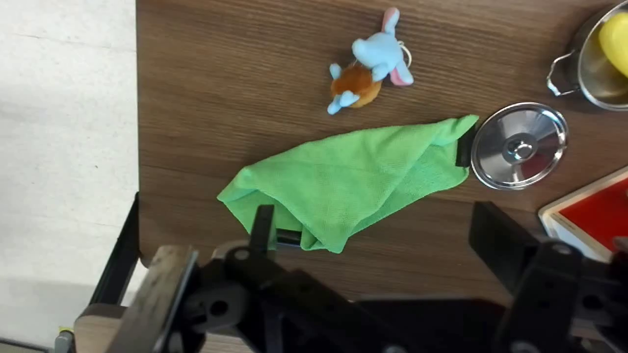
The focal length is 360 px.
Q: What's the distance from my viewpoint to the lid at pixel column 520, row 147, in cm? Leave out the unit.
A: 38.8
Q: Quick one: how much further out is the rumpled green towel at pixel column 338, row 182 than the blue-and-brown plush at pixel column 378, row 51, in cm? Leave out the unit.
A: 6.3
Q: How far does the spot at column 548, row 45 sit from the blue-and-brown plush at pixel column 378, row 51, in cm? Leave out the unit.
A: 17.1
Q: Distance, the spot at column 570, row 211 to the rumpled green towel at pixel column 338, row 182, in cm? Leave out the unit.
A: 25.3
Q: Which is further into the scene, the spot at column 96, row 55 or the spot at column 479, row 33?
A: spot at column 96, row 55
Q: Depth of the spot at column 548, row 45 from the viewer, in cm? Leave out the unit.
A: 35.1
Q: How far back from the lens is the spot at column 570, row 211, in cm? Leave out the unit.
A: 39.1
